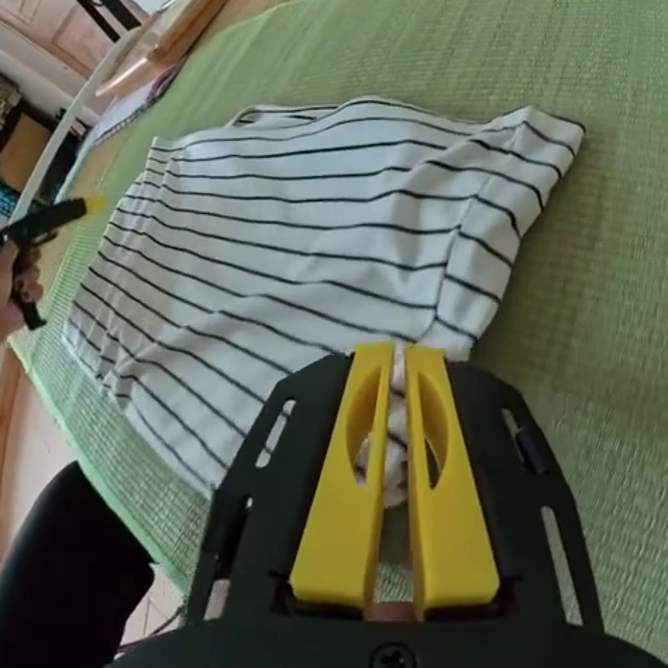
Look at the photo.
**I'd like the distance from the camera to the surface at (x=664, y=206).**
Estimated at 18.6 cm.

**farther from camera: the surface at (x=299, y=174) or the surface at (x=516, y=138)?**
That would be the surface at (x=299, y=174).

**How far away does the surface at (x=519, y=58) sit from the point where this was shot?**
Its depth is about 28.4 cm.

**the camera and the surface at (x=453, y=512) less than 3 cm apart? Answer yes or no.**
No.

**I want to know how far the surface at (x=644, y=446) is from the camera.**
Roughly 16.2 cm from the viewpoint.

**How far is the surface at (x=447, y=567) from me, looking through this camera?**
Somewhere near 5.9 cm.

**What's the distance between the surface at (x=644, y=446) and the surface at (x=447, y=567)?**
17.8 cm or so.

**I'd like to know the distance between the surface at (x=453, y=512) and the surface at (x=516, y=138).**
approx 25.9 cm

